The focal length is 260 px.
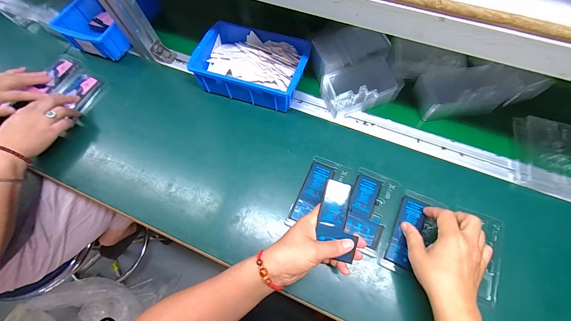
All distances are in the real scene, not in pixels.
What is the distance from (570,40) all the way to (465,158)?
0.741 ft

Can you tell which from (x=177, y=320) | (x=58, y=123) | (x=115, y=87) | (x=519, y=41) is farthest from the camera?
(x=115, y=87)

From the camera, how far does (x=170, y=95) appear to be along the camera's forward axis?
0.534 metres

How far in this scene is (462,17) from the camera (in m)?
0.281

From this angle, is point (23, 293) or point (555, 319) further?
point (23, 293)

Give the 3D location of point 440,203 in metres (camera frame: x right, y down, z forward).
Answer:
(0.248, 0.069, 0.416)

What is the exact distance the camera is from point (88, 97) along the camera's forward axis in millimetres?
535

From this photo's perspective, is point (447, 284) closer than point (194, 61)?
Yes

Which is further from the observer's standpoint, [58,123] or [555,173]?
[58,123]

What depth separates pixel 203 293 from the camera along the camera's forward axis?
34.2 cm

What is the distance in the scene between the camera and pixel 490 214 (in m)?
0.405

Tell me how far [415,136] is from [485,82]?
0.475 ft

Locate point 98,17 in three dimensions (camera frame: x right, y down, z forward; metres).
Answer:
(-0.425, -0.325, 0.591)

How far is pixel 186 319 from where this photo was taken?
327mm

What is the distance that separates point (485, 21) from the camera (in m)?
0.275

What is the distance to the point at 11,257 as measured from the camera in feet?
1.791

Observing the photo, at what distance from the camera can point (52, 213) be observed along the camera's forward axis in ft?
1.914

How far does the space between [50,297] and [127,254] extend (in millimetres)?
240

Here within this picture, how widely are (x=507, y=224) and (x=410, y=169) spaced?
0.519 ft

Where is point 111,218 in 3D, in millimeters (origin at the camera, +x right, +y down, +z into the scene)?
(-473, 158, 705)

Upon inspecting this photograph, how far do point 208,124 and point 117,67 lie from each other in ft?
0.849

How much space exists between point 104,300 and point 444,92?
1.094 meters

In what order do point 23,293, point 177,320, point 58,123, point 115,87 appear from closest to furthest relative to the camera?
1. point 177,320
2. point 58,123
3. point 115,87
4. point 23,293
